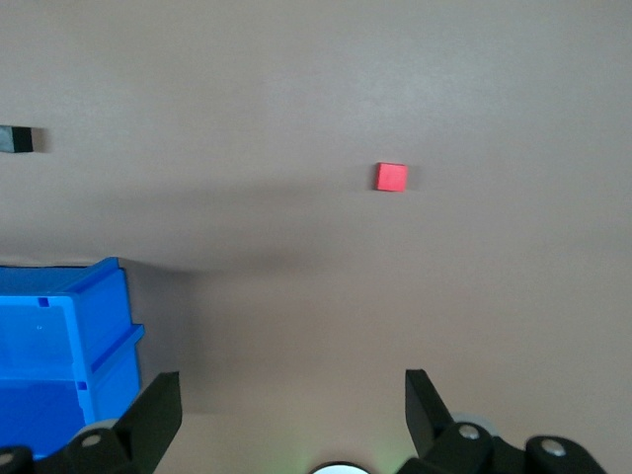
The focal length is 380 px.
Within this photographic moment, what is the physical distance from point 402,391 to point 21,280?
59.2 centimetres

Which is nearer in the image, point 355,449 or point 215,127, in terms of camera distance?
point 215,127

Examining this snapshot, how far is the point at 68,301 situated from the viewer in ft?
1.477

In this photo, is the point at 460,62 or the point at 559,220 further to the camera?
the point at 559,220

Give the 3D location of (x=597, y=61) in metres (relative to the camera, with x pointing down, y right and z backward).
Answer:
(-0.229, 0.361, -0.489)

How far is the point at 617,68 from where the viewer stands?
490 millimetres

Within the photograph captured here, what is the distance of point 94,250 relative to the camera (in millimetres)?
595

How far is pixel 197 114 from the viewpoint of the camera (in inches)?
20.99

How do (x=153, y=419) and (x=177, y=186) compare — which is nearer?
(x=153, y=419)

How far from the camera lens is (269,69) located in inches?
20.22

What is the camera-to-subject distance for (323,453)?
2.207ft

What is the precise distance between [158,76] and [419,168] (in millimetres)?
383

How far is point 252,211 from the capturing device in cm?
56.6

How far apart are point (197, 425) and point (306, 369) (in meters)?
0.228

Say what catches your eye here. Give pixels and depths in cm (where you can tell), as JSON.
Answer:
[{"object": "red cube", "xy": [392, 177], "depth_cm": 51.5}, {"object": "empty blue bin", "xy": [59, 327]}]

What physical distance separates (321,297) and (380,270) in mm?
101

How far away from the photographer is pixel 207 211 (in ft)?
1.868

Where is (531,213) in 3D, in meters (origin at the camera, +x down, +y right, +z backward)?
(-0.036, 0.306, -0.545)
